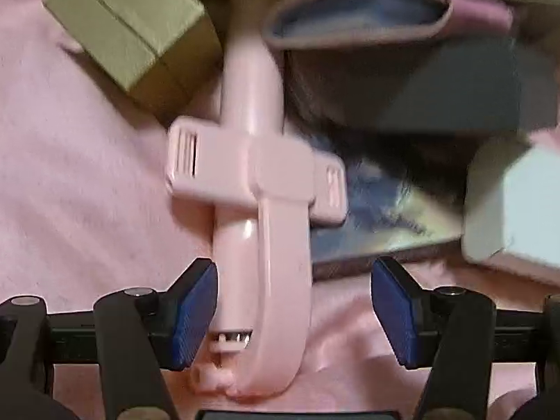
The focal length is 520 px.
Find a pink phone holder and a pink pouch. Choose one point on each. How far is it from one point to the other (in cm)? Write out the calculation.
Pink phone holder: at (257, 168), depth ≈ 17.5 cm
Pink pouch: at (363, 10), depth ≈ 18.7 cm
Gap in the image plane ≈ 7.0 cm
Depth gap = 18.7 - 17.5 = 1.2 cm
Straight-line distance = √(gap in the image plane² + depth gap²) = √(7.0² + 1.2²) = 7.1 cm
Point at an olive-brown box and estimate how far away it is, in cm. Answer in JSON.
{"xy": [136, 23], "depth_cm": 18.0}
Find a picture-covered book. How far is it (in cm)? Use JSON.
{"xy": [386, 210], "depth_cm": 20.5}
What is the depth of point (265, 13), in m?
0.225
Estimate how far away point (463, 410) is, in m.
0.062
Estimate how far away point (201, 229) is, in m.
0.179
